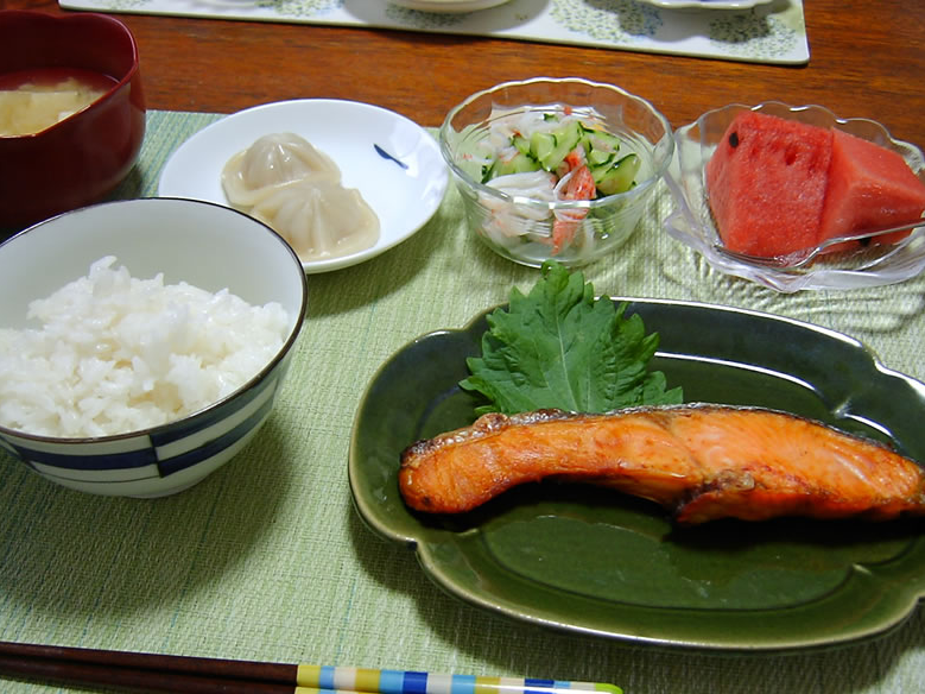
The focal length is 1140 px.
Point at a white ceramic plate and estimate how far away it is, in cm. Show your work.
Position in the image: (347, 142)
Edge pixels: (183, 144), (447, 177)
Apparent span = sqrt((447 - 183)^2 + (177 - 144)^2) = 266 px
Real span: about 11.6 cm
Depth = focal length * real span / apparent span = 1140 * 11.6 / 266 = 49.7 cm
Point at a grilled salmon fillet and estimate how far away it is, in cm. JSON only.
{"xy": [679, 466], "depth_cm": 35.3}
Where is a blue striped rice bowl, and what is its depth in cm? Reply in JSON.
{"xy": [147, 252], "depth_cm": 40.2}
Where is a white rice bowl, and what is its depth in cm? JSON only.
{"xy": [125, 344], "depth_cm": 35.7}
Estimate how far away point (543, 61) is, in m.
0.578
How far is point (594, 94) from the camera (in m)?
0.503
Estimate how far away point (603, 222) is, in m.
0.443
